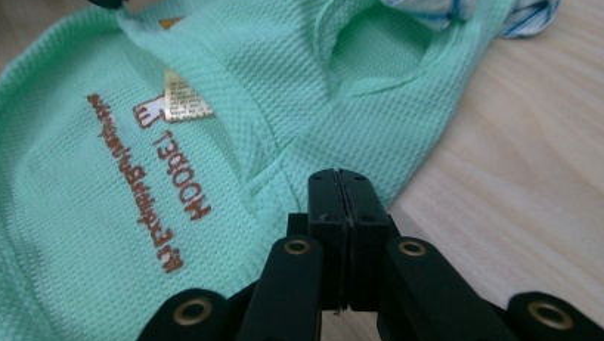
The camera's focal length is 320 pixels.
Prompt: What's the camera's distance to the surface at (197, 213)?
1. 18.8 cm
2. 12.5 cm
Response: 2.

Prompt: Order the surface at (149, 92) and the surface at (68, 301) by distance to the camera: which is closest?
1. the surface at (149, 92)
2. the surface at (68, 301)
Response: 2.

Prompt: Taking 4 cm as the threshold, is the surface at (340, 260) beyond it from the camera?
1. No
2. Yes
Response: 2.

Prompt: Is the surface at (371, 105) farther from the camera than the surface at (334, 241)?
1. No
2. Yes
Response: 2.

